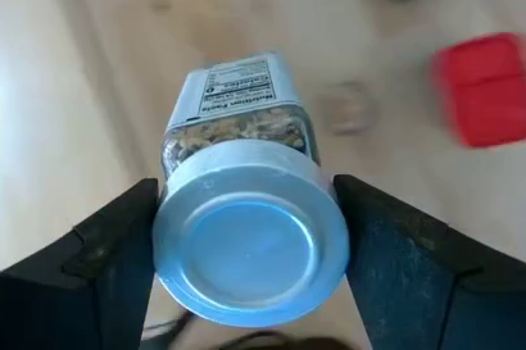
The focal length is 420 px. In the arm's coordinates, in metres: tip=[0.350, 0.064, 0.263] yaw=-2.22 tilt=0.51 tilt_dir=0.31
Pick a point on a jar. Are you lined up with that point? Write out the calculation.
Jar: at (250, 236)
Where the gripper would land: (250, 195)
Gap right in the picture ≈ 0.010 m
Gap up in the picture ≈ -0.003 m
Picture right, in the arm's axes = (cos(yaw), sin(yaw)) = (cos(-2.22), sin(-2.22)) = (-0.605, -0.797)
Picture up, in the arm's axes = (-sin(yaw), cos(yaw)) = (0.797, -0.605)
Move = gap right × picture right + gap up × picture up = 0.010 × (-0.605, -0.797) + (-0.003) × (0.797, -0.605) = (-0.008, -0.006) m
New position = tip + move = (0.350, 0.064) + (-0.008, -0.006) = (0.342, 0.058) m
Length of the move = √((-0.008)² + (-0.006)²) = 0.010 m
Lined up (within 0.02 m)? 0.010 < 0.02, so yes
